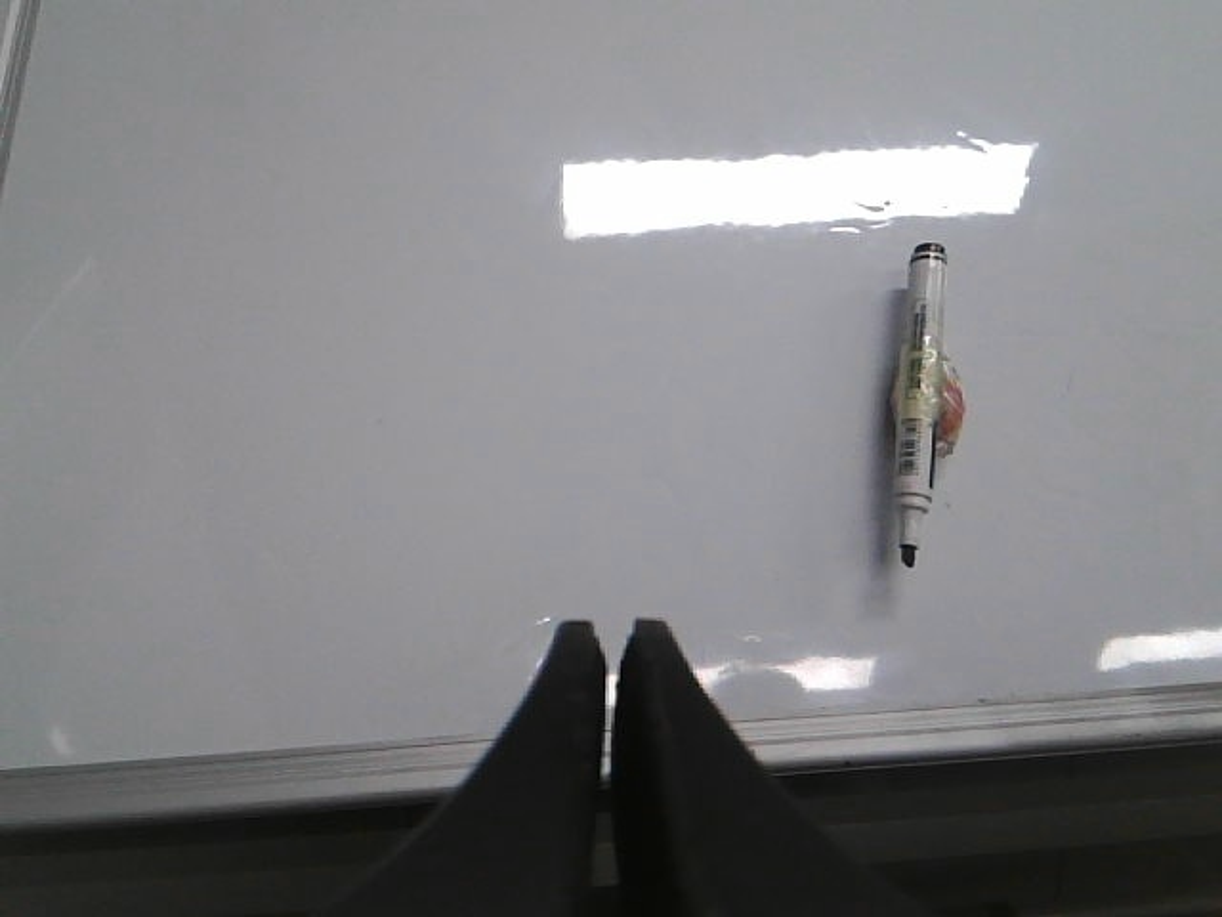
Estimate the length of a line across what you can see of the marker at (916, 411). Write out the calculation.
Real size ≈ 13.3 cm
Edges: (901, 560), (934, 242)
Size in the image = √((934 − 901)² + (560 − 242)²) = 320 px
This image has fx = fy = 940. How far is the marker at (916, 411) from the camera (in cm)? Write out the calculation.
Distance = focal length × real size / size in the image = 940 × 13.3 / 320 = 39.1 cm
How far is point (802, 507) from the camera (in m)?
0.37
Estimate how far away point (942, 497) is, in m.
0.38
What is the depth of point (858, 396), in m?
0.39
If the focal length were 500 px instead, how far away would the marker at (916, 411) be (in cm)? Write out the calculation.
Distance = focal length × real size / size in the image = 500 × 13.3 / 320 = 20.8 cm
